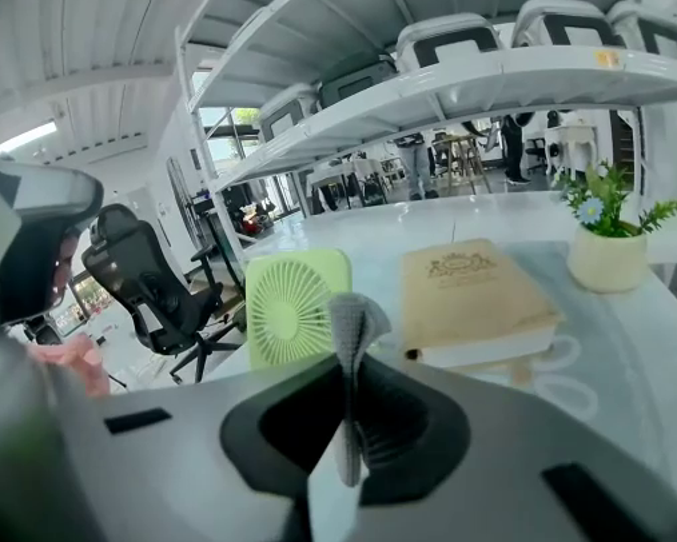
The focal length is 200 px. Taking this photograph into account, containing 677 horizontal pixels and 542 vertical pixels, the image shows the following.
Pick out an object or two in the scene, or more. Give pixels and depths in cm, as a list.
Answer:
- fan (295, 305): 18.3 cm
- small grey cloth (355, 321): 9.8 cm

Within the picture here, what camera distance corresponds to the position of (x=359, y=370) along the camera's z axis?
9.4cm

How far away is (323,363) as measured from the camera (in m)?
0.090

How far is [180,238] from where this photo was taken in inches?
115.50

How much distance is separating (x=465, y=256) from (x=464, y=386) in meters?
0.261

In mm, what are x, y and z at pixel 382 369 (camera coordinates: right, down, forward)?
(19, 44, 84)

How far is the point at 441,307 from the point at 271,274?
184 mm

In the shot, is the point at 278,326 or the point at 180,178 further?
the point at 180,178

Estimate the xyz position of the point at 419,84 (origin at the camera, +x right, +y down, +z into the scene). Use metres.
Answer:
(0.158, -0.365, 0.282)

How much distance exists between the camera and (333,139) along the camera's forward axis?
72.6 centimetres

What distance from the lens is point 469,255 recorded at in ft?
0.889

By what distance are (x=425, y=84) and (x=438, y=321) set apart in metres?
0.428

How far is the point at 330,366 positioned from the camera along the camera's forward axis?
8.9 cm

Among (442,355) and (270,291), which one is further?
(270,291)

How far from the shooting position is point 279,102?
625mm

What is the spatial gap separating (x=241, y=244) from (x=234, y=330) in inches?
38.83

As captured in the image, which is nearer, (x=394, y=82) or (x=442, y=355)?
(x=442, y=355)

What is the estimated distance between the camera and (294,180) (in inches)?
51.42
